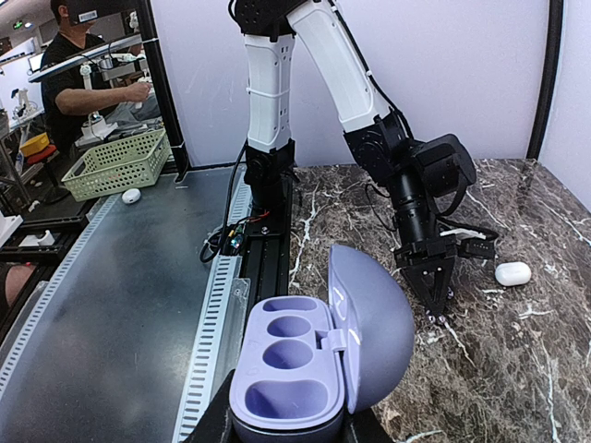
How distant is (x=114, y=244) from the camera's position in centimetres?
60.0

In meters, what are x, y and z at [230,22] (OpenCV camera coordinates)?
(-0.126, -0.444, 0.601)

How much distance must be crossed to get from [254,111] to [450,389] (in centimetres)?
48.4

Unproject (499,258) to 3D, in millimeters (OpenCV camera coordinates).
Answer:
(361, 62, 452)

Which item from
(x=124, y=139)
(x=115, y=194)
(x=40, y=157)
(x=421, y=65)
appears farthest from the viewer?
(x=40, y=157)

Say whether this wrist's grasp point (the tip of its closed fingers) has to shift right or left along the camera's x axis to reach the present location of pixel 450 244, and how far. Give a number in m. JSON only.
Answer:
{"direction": "right", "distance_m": 0.205}

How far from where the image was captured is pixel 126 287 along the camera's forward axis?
498 mm

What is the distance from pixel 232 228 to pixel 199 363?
0.28m

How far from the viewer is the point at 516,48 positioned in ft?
1.88

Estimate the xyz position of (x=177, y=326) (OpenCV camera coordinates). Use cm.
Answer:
(-16.0, 15.3, 42.8)

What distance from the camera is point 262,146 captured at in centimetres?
51.0

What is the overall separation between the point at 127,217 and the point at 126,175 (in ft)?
0.47

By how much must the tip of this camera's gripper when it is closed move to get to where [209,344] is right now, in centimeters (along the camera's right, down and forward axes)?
(-10.6, 11.5, 30.7)

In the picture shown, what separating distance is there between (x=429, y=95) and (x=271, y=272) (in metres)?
0.57

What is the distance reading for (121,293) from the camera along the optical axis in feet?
1.60

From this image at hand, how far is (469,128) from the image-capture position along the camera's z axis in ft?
2.38

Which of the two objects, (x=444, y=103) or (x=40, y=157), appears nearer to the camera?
(x=444, y=103)

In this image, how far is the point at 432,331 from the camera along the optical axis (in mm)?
376

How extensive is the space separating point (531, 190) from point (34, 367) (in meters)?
1.06

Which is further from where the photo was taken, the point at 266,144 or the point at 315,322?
the point at 266,144

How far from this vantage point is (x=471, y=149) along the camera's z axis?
75.9 cm

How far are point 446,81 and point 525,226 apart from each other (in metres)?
0.39

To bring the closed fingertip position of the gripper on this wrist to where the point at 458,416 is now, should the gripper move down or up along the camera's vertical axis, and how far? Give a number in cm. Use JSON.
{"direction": "down", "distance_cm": 17.1}

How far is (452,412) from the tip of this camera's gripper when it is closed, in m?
0.32

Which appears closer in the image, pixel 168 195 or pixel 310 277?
pixel 310 277

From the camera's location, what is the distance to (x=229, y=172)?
78.2 centimetres

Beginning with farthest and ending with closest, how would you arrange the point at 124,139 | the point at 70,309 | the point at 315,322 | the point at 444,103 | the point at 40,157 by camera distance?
1. the point at 40,157
2. the point at 124,139
3. the point at 444,103
4. the point at 70,309
5. the point at 315,322
